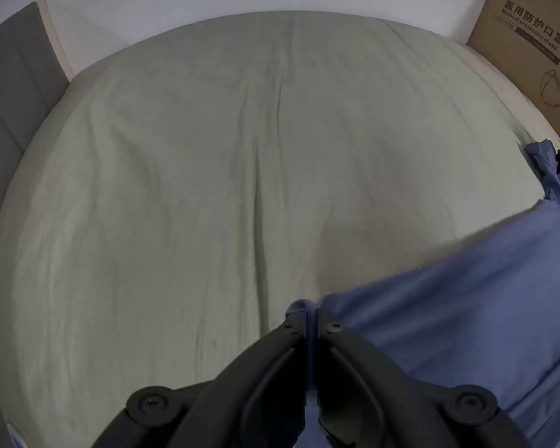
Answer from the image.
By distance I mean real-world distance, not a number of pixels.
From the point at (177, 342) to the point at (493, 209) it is 31.7 centimeters.
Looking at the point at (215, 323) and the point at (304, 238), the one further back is the point at (304, 238).
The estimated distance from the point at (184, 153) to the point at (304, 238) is 14.2 centimeters.
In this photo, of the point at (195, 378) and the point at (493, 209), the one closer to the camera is the point at (195, 378).
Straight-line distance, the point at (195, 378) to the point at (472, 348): 21.4 centimeters.
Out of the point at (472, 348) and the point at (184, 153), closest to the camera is the point at (472, 348).
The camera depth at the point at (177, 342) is 13.2 centimeters.
